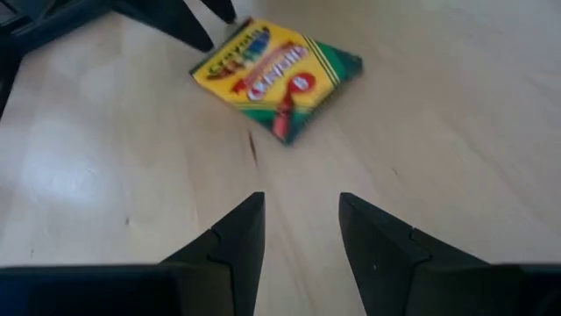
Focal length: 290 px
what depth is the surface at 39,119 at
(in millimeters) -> 262 mm
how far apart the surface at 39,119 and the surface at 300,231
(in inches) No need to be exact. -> 11 in
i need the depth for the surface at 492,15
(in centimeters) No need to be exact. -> 17 cm
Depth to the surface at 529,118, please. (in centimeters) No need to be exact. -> 13 cm
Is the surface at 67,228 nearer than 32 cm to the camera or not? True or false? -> true
